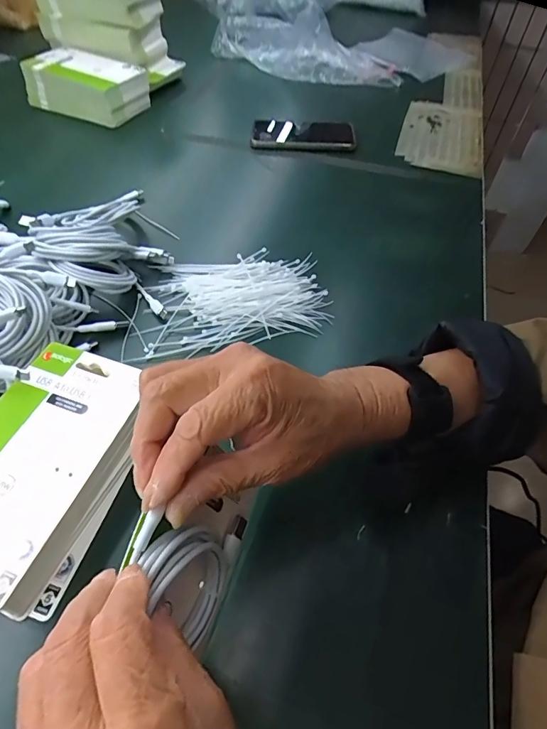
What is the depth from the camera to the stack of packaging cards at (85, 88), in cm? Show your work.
Edge pixels: (20, 67), (150, 104)
Physical span across the line of sight ≈ 21.6 cm
Apparent span = sqrt((150 - 20)^2 + (104 - 67)^2) = 135 px
Focal length ≈ 430 px
Distance from the camera = focal length * physical span / apparent span = 430 * 21.6 / 135 = 68.8 cm
